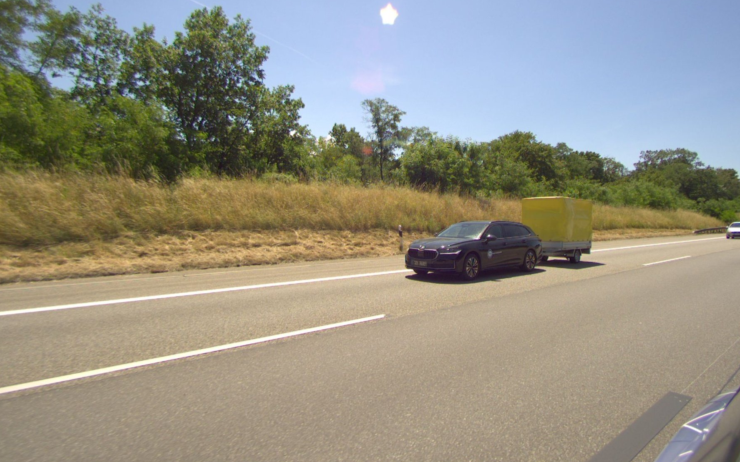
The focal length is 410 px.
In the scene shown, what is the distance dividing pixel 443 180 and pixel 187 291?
69.3 ft

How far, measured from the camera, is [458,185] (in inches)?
1137

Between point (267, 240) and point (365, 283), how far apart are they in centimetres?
633

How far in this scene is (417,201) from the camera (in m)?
22.5

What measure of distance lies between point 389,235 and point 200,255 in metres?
8.55

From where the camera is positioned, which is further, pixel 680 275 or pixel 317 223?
pixel 317 223

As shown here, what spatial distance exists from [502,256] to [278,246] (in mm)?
7583

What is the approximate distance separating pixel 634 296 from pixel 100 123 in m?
16.9

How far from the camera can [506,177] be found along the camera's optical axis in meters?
32.5

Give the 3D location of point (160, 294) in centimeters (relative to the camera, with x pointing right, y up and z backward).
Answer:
(-423, -124, -835)

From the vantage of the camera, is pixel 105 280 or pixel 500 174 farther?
pixel 500 174

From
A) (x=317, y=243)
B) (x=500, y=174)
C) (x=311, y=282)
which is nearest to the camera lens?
(x=311, y=282)

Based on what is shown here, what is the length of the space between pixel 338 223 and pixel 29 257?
409 inches

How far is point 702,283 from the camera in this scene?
31.7ft

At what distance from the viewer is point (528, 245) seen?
11911 mm

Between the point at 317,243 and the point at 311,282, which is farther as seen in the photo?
the point at 317,243

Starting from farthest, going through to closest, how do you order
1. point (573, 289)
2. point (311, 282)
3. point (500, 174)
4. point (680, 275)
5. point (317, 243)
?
point (500, 174), point (317, 243), point (680, 275), point (311, 282), point (573, 289)

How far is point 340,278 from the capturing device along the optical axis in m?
10.3

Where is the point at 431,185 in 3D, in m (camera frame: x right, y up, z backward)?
(4.01, 2.88, -26.96)

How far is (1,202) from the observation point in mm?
10984

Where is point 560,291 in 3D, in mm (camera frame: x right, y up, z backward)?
(3829, -1168, -8393)

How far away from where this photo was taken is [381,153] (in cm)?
3472

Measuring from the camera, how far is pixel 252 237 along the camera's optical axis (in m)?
14.5
